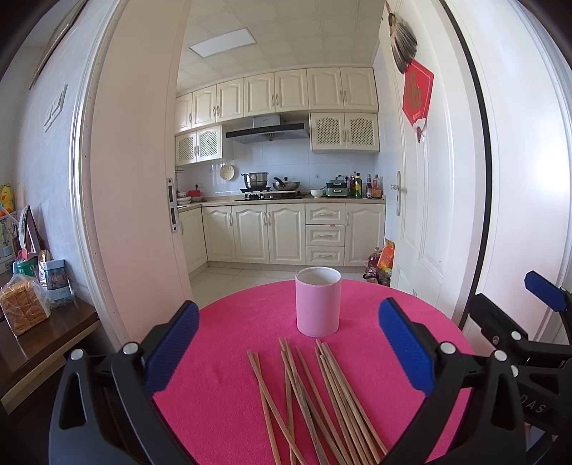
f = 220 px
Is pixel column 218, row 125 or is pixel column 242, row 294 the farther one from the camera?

Pixel column 218, row 125.

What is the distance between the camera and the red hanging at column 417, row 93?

Around 0.63 metres.

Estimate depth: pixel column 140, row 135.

Around 0.36 metres.

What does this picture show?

A black gripper with blue pads reaches toward a pink tabletop holding a pale pink cup and a bunch of thin sticks, with a kitchen behind.

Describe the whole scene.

A rounded pink surface in the foreground holds a light pink cup and several long, thin sticks lying side by side, with black and blue gripper fingers on either side. Behind it, an open doorway leads to a kitchen with cream cabinets, a range hood and pots on the stove. A red diamond-shaped decoration hangs on the white door to the right, and a dark wooden shelf with a bag of food stands on the left.

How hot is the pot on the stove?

I can't tell its temperature from the photo.

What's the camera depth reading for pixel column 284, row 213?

Around 2.23 metres.

